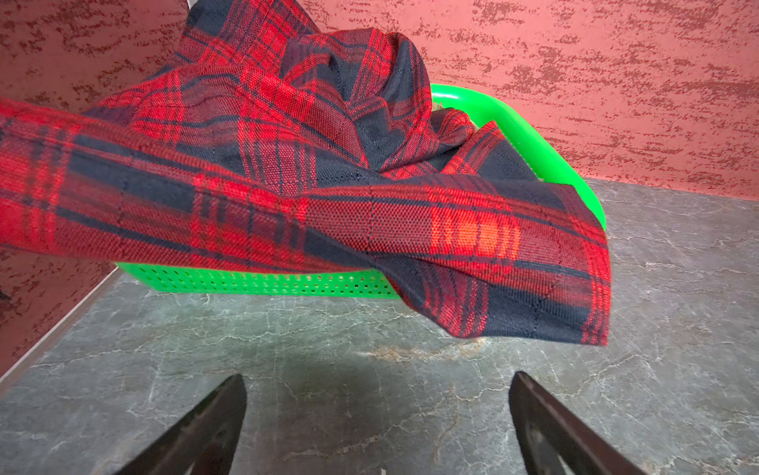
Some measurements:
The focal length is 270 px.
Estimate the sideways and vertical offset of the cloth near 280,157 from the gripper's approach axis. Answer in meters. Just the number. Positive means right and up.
[-0.046, 0.060]

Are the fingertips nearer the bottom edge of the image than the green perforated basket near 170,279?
yes

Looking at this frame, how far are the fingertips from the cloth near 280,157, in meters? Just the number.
0.107

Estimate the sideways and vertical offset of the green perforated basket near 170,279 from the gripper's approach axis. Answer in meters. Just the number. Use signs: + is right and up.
[-0.149, -0.026]

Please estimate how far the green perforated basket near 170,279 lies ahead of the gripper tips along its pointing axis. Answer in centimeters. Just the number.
10.1

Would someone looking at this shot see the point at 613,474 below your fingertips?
yes

